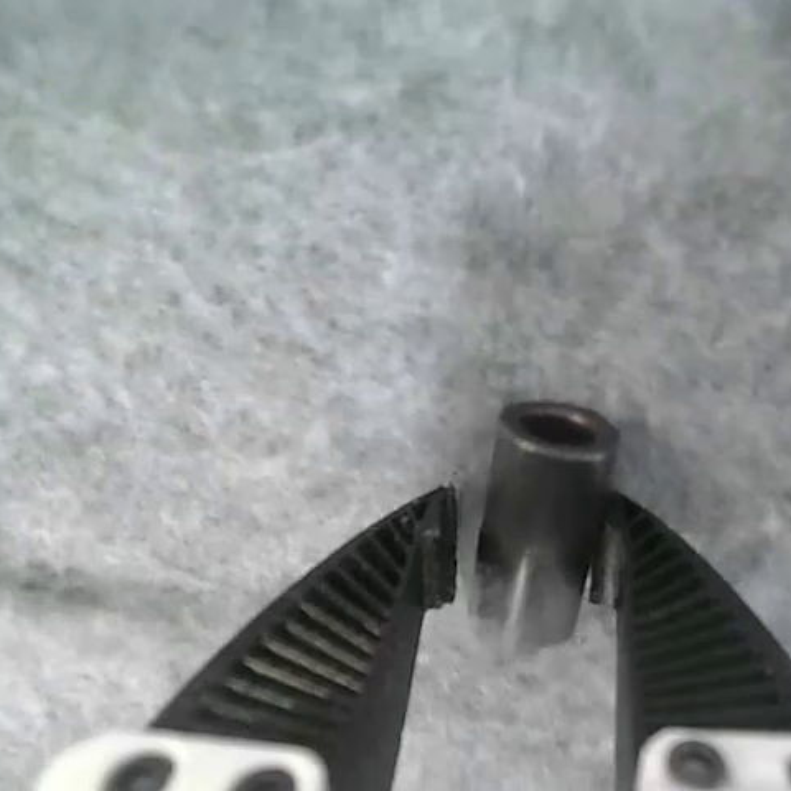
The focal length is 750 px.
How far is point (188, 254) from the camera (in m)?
0.11
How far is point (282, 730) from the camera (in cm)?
8.1
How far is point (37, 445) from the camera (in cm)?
12.4
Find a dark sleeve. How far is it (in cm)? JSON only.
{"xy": [552, 480], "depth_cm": 10.7}
